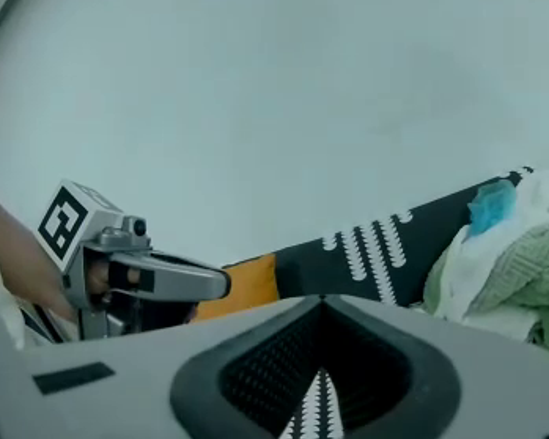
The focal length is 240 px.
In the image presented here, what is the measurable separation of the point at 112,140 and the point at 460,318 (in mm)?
1313

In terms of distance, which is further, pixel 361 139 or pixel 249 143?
pixel 249 143

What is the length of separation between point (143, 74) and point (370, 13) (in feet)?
2.727

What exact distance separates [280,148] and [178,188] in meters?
0.415

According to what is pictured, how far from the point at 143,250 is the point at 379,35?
2.614 ft

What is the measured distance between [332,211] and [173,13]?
2.984ft

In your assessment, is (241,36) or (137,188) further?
(137,188)

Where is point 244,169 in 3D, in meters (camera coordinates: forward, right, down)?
(0.793, -0.103, -0.165)

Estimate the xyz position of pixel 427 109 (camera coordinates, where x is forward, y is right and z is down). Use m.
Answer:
(0.581, 0.467, -0.332)

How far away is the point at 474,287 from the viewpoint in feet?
1.422

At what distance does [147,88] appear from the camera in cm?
77.8

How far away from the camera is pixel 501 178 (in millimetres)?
556

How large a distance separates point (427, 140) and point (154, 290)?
2.521ft

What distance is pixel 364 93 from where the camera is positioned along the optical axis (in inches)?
24.32

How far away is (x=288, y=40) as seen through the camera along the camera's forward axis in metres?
0.612

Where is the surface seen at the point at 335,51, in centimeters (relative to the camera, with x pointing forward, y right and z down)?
(59.2, 17.0, -51.0)

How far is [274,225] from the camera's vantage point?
2.738 ft

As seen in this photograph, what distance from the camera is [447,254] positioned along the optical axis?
1.908 ft

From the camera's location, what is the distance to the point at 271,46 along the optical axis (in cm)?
63.1

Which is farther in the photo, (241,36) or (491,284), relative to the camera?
(241,36)

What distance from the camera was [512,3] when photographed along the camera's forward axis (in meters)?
0.345
